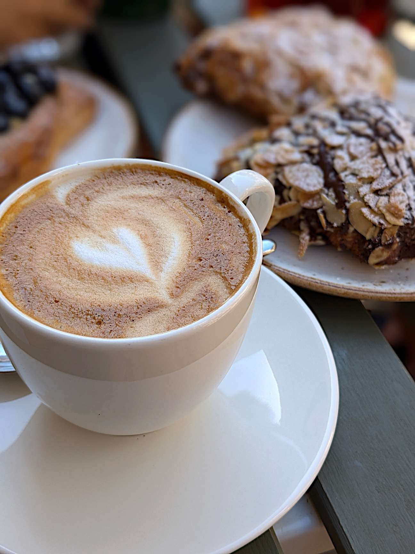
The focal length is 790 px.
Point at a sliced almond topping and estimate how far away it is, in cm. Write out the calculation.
Location: (305, 177)
Edges: (284, 170), (323, 183)
Size in pixels = √((323 - 284)² + (183 - 170)²) = 41 px
Physical size ≈ 2.0 cm
Distance = focal length × physical size / size in pixels = 790 × 2.0 / 41 = 38.5 cm
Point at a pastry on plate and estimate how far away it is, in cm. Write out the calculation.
Location: (286, 61)
Edges: (177, 65), (389, 58)
Size in pixels = √((389 - 177)² + (65 - 58)²) = 212 px
Physical size ≈ 13.6 cm
Distance = focal length × physical size / size in pixels = 790 × 13.6 / 212 = 50.7 cm
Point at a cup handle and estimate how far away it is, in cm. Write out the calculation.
Location: (254, 193)
Edges: (235, 171), (270, 216)
Size in pixels = √((270 - 235)² + (216 - 171)²) = 57 px
Physical size ≈ 2.2 cm
Distance = focal length × physical size / size in pixels = 790 × 2.2 / 57 = 30.5 cm
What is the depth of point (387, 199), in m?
0.35
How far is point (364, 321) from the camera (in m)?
0.34
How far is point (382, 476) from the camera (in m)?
0.29
